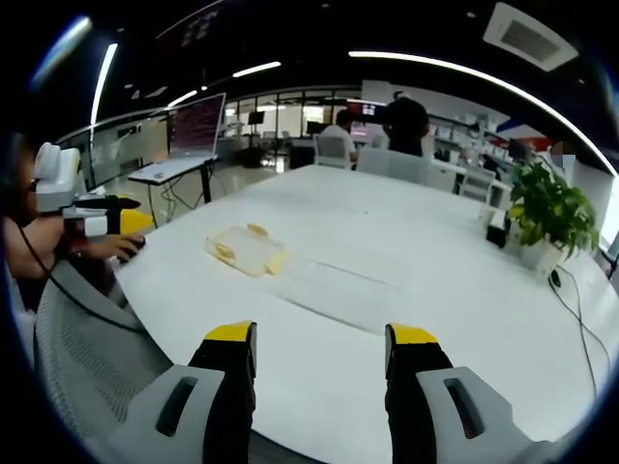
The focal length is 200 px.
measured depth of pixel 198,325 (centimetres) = 24
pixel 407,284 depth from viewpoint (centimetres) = 34
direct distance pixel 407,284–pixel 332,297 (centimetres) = 14
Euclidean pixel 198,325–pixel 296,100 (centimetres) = 630
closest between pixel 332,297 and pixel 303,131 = pixel 332,297
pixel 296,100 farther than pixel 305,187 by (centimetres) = 421
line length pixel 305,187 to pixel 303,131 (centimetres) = 542
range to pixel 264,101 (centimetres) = 495
